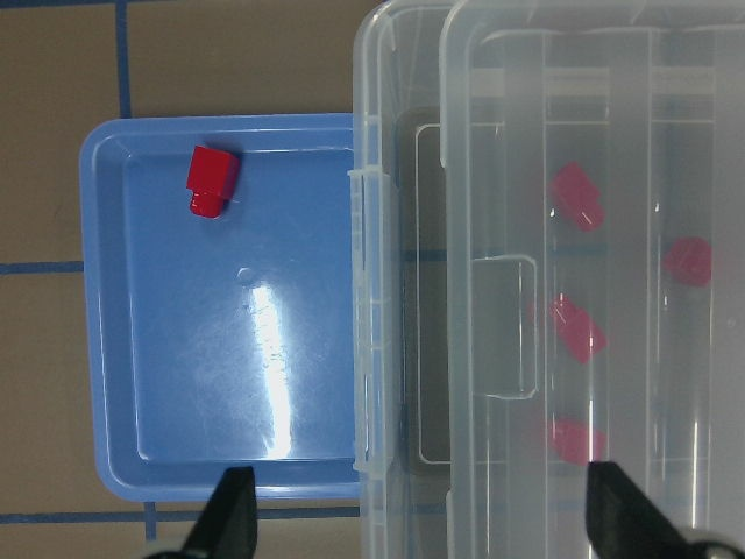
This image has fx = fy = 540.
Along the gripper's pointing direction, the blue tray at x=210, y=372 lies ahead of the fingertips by 33.2 cm.
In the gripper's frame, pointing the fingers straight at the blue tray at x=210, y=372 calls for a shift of 16.8 cm left and 6.4 cm down.
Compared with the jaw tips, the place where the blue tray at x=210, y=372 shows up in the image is higher.
